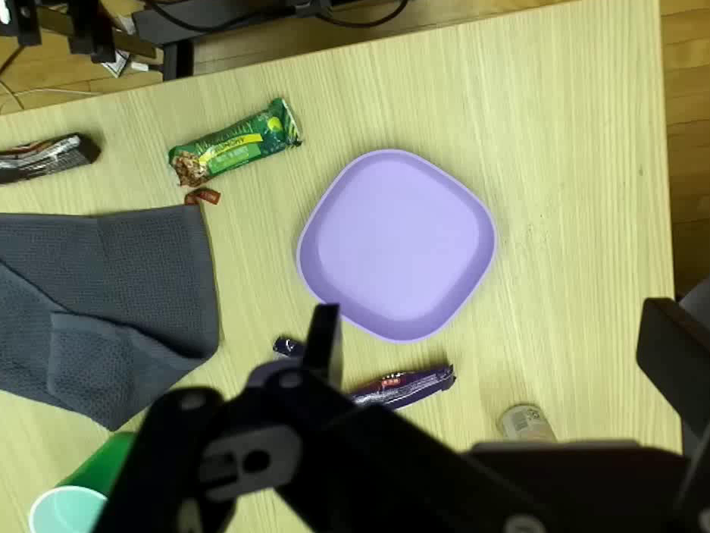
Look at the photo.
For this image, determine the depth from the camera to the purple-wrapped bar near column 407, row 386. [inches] 24.0 in, roughly.
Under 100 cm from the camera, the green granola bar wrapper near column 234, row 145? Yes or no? Yes.
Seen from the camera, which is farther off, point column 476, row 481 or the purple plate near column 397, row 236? The purple plate near column 397, row 236 is the farther one.
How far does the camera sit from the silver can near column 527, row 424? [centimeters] It's roughly 60.1 cm from the lens.
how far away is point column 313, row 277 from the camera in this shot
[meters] 0.592 m from the camera.
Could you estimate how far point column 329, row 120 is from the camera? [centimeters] Maybe 55.6 cm.
